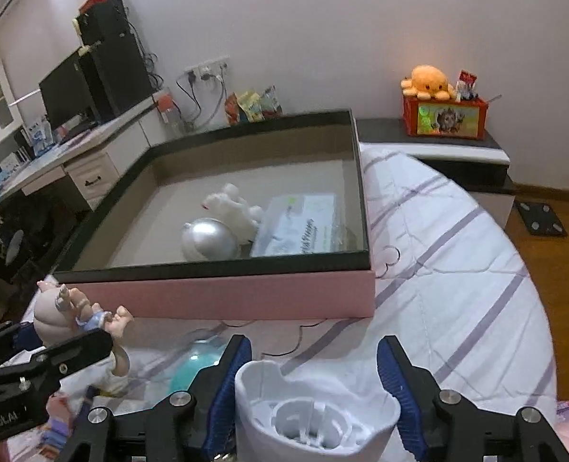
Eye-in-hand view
From where this photo was taken, how far away is the surface at (94, 226)? Reply in plain English.
The depth of the surface at (94, 226) is 0.278 m.

The surface at (432, 261) from the surface at (174, 93), distance? Reply in plain English.
The surface at (432, 261) and the surface at (174, 93) are 1.489 m apart.

what is distance of the surface at (125, 62) to the camera
Reply in plain English.
The estimated depth of the surface at (125, 62) from the camera is 1.040 m.

Distance of the surface at (439, 333) from the lens? Reply in plain English.
The surface at (439, 333) sits 0.156 m from the camera.

Tell me the distance between the surface at (439, 333) and the surface at (201, 81). Reply in plain English.
A straight line from the surface at (439, 333) to the surface at (201, 81) would be 1.443 m long.

